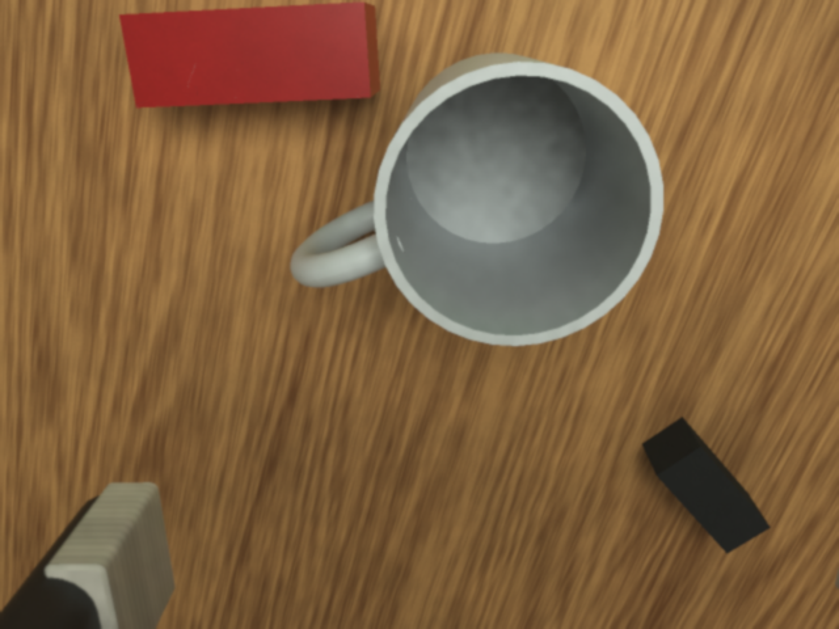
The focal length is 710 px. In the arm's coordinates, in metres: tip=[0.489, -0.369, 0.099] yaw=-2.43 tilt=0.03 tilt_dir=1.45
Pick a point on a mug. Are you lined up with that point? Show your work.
Mug: at (504, 203)
Going straight down, the gripper lands at: (471, 232)
Error right in the picture ≈ 0.013 m
Error up in the picture ≈ 0.012 m
Picture right, in the arm's axes = (cos(yaw), sin(yaw)) = (cos(-2.43), sin(-2.43)) = (-0.757, -0.653)
Picture up, in the arm's axes = (-sin(yaw), cos(yaw)) = (0.653, -0.757)
Move = error right * picture right + error up * picture up = 0.013 * (-0.757, -0.653) + 0.012 * (0.653, -0.757) = (-0.002, -0.018) m
Goal = tip + move = (0.489, -0.369) + (-0.002, -0.018) = (0.487, -0.387) m
Distance to move = sqrt((-0.002)^2 + (-0.018)^2) = 0.018 m
Lined up (within 0.02 m)? 0.018 < 0.02, so yes
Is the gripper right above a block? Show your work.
Block: at (252, 54)
Going straight down, the gripper lands at: (471, 232)
Error right in the picture ≈ -0.071 m
Error up in the picture ≈ 0.068 m
Picture right, in the arm's axes = (cos(yaw), sin(yaw)) = (cos(-2.43), sin(-2.43)) = (-0.757, -0.653)
Picture up, in the arm's axes = (-sin(yaw), cos(yaw)) = (0.653, -0.757)
Move = error right * picture right + error up * picture up = -0.071 * (-0.757, -0.653) + 0.068 * (0.653, -0.757) = (0.098, -0.005) m
Goal = tip + move = (0.489, -0.369) + (0.098, -0.005) = (0.587, -0.374) m
Distance to move = sqrt(0.098^2 + (-0.005)^2) = 0.098 m
Lined up (within 0.02 m)? 0.098 >= 0.02, so no
